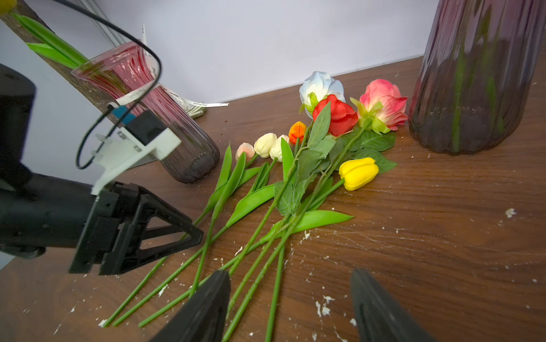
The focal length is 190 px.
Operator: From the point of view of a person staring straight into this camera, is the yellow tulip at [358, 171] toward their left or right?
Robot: left
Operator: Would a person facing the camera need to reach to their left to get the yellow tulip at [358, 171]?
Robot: yes
